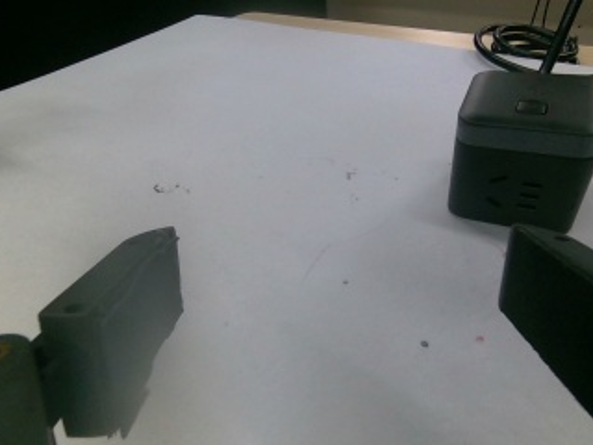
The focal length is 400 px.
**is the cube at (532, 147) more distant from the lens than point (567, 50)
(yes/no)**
no

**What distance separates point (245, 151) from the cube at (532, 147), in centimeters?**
19.2

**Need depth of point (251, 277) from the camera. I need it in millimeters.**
203

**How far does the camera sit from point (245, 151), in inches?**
11.8

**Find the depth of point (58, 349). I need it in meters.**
0.065

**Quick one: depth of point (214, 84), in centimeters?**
40.9

